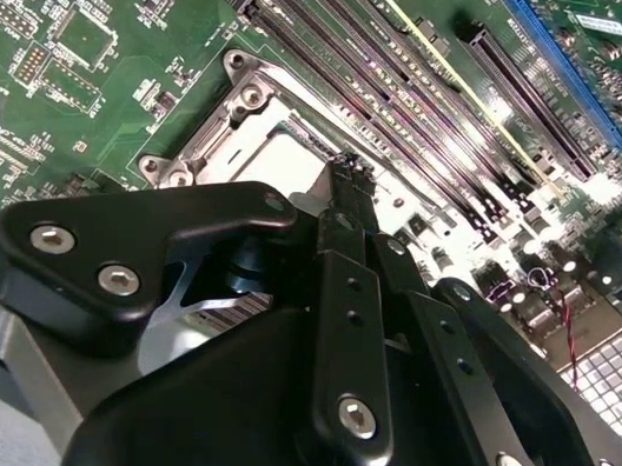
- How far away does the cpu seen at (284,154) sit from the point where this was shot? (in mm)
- I'd estimate 187 mm.
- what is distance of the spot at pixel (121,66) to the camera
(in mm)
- 169 mm.
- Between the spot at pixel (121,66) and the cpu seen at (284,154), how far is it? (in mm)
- About 69 mm.
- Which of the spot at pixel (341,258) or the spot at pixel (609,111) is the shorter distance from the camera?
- The spot at pixel (341,258), it seems.
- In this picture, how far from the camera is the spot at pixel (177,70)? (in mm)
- Looks like 172 mm.
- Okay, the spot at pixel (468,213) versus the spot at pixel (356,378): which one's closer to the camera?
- Pretty sure it's the spot at pixel (356,378).
